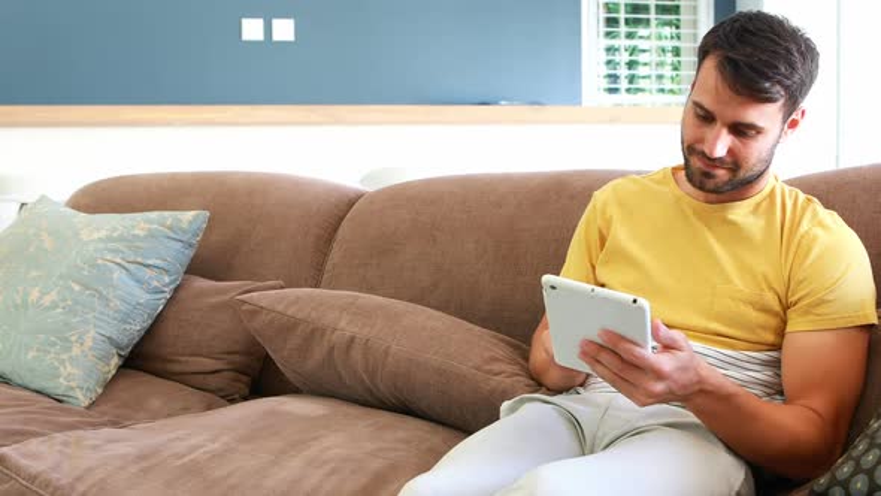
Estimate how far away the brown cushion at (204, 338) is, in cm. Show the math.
Endpoints: (147, 329), (261, 368)
Real span: about 25.5 cm
Span in the image = sqrt((261 - 147)^2 + (368 - 329)^2) = 120 px
Focal length: about 1030 px
Distance = focal length * real span / span in the image = 1030 * 25.5 / 120 = 218.9 cm
